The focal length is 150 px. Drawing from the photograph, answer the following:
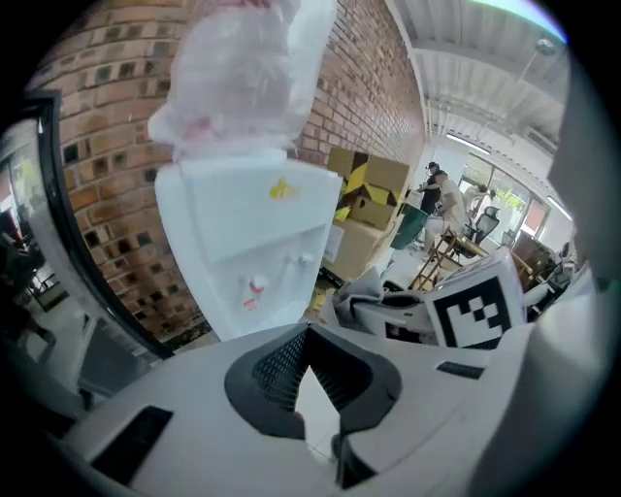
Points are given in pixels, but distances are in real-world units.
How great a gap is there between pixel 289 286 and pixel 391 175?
1.487 ft

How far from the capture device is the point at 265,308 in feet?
1.13

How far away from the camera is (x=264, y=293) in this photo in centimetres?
31.7

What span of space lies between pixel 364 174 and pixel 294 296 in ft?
1.53

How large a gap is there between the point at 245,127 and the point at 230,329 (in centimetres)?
38.7

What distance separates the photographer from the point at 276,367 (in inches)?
2.59

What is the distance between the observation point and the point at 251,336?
78 millimetres

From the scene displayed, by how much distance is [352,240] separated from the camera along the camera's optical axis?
19.21 inches

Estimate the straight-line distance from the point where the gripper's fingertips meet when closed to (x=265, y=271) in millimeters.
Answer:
205

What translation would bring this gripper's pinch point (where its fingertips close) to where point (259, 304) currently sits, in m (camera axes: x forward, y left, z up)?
(0.210, 0.131, -0.085)

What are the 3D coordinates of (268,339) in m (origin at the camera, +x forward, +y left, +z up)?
(0.076, 0.026, -0.055)

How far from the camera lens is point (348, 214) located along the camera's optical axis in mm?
536

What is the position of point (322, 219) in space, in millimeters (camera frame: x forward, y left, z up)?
(316, -23, 56)

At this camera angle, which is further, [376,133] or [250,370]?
[376,133]

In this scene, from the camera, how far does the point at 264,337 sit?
0.257 ft

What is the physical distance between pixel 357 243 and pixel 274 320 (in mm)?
358

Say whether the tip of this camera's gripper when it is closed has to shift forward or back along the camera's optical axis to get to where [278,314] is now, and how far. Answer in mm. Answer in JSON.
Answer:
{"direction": "forward", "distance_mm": 297}

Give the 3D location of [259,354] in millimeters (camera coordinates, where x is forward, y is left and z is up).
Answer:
(60, 26, -54)

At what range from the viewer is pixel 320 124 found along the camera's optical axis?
24.41 inches

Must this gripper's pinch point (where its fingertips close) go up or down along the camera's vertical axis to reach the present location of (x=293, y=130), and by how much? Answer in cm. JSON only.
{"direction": "up", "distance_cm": 28.3}

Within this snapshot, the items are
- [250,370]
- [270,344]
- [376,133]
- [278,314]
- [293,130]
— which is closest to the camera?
[250,370]

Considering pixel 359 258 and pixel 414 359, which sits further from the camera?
pixel 359 258

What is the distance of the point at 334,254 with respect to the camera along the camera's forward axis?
1.848ft

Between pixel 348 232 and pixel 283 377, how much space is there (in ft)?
1.51

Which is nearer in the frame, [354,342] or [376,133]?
[354,342]

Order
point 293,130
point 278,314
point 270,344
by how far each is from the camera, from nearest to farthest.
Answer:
point 270,344 < point 293,130 < point 278,314

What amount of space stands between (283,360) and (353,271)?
0.48 metres
